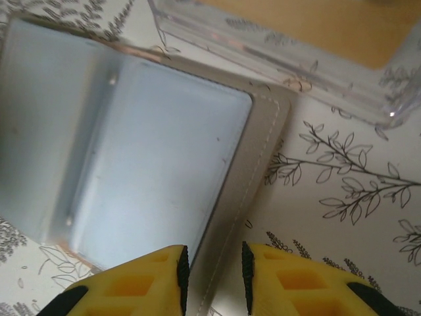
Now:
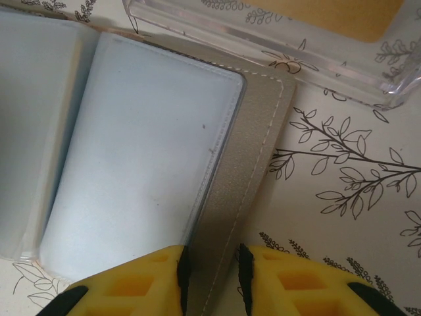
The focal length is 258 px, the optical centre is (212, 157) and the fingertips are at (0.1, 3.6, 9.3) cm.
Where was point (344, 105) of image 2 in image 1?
[349, 122]
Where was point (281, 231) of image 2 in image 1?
[287, 232]
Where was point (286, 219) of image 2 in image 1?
[291, 221]
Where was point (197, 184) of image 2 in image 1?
[211, 190]
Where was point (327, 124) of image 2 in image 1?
[333, 138]
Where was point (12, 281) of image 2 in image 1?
[38, 263]
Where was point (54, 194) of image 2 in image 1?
[73, 188]
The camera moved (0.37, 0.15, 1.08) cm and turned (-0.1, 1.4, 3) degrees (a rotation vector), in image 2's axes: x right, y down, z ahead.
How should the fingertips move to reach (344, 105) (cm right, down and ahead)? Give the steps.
Same point in image 1: (349, 122)
Lens distortion: small
Without the rotation = (349, 122) rotated by (0.1, -1.4, -3) degrees = (339, 115)
Parallax in y = 115 - 105 = 10 px
Pixels from centre = 115 - 157 = -42 px
Depth = (focal length * move down - pixels from centre * move ahead) / parallax = (258 * 0.15 - (-42) * 1.08) / 10 = (38.7 - (-45.36)) / 10 = 84.06 / 10 = 8.4 cm
Right of the camera = (x - centre x) * depth / focal length = (344 - 212) * 8.4 / 258 = 4.3 cm
Down from the camera = (y - centre y) * depth / focal length = (105 - 157) * 8.4 / 258 = -1.7 cm
Offset = (right, down, depth) - fingertips = (4.3, -1.7, 8.4) - (0.1, 3.6, 9.3) = (4.2, -5.3, -0.9) cm
Between the fingers? no
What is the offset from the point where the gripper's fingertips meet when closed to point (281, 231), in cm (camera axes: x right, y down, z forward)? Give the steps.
Same point in image 1: (287, 232)
Lens distortion: small
Without the rotation = (287, 232) rotated by (0.1, -1.4, -3) degrees = (284, 227)
Parallax in y = 227 - 231 = -4 px, too small to triangulate
Depth: about 8.9 cm
Right of the camera = (x - centre x) * depth / focal length = (281 - 212) * 8.9 / 258 = 2.4 cm
Down from the camera = (y - centre y) * depth / focal length = (231 - 157) * 8.9 / 258 = 2.6 cm
Offset = (right, down, depth) - fingertips = (2.4, 2.6, 8.9) - (0.1, 3.6, 9.3) = (2.3, -1.0, -0.4) cm
Between the fingers? maybe
